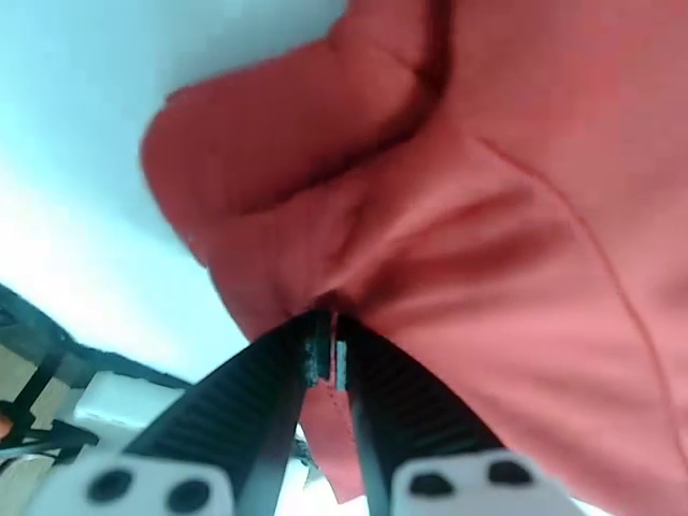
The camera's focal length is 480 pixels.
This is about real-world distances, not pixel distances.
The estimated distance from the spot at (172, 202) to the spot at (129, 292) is 5.0 cm.
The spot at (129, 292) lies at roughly 14.0 cm from the camera.
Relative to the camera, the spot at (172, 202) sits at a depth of 10.3 cm.
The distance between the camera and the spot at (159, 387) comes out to 18.3 cm.
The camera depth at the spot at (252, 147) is 9.0 cm.
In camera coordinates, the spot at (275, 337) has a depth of 11.6 cm.
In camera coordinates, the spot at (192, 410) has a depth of 9.3 cm.
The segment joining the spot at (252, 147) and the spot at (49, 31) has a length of 3.7 cm.
